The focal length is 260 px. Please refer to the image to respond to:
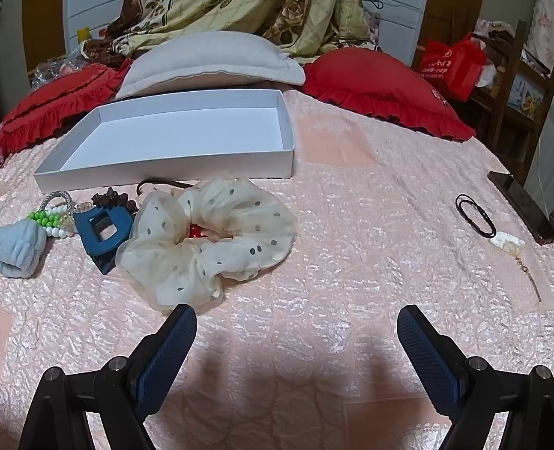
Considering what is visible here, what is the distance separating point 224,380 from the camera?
135mm

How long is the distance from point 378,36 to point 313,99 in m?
0.932

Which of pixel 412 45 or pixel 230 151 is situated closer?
pixel 230 151

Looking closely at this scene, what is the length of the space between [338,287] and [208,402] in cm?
12.0

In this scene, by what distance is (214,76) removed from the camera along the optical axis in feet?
1.402

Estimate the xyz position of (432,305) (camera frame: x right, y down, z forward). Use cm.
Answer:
(12.1, 6.2, 17.3)

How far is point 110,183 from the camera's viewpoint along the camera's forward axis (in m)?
0.253

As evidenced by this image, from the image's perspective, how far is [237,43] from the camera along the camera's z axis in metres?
0.433

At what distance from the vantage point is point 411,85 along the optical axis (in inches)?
16.28

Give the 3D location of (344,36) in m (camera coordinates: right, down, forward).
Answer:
(0.259, -0.768, 0.844)

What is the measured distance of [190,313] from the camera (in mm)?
100

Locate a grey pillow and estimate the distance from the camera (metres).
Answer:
(213, 60), 0.418 metres

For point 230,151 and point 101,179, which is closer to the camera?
point 101,179

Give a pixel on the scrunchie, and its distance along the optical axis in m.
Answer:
[209, 235], 0.192 m

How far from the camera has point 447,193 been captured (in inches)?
11.07

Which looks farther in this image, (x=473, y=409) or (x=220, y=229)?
(x=220, y=229)

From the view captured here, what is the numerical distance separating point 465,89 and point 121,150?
116.8 cm

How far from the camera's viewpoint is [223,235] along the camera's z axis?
19.1 centimetres

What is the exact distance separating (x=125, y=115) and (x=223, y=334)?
1.374 ft
